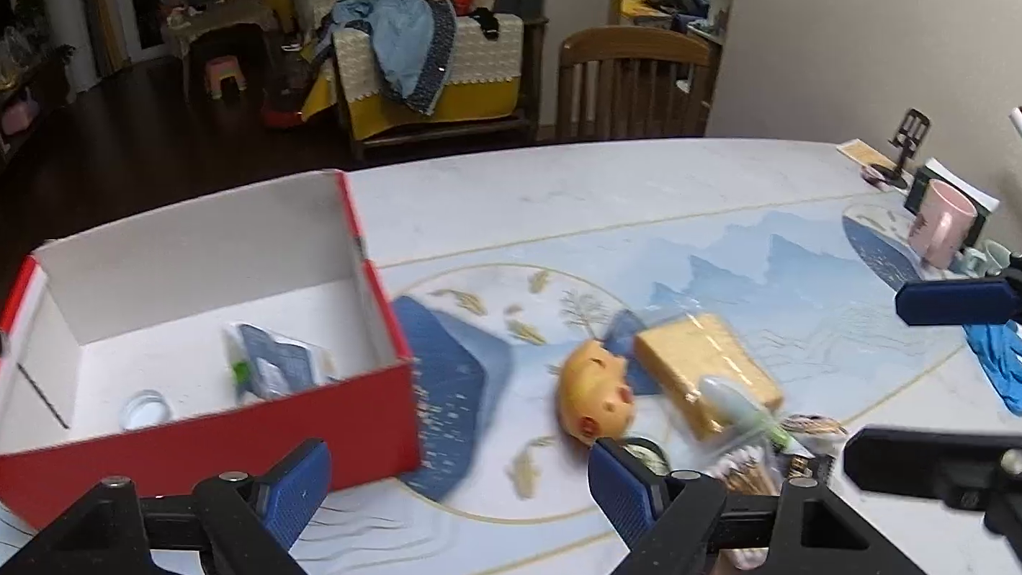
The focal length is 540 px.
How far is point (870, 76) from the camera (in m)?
0.731
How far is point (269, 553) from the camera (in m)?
0.073
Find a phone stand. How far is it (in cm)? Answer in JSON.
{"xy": [906, 142], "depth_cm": 63.2}
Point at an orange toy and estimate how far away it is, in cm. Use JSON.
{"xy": [595, 396], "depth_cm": 31.8}
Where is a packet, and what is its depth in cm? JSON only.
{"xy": [279, 363], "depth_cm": 34.0}
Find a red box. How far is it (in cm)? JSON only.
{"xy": [350, 422], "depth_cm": 27.5}
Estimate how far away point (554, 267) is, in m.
0.484
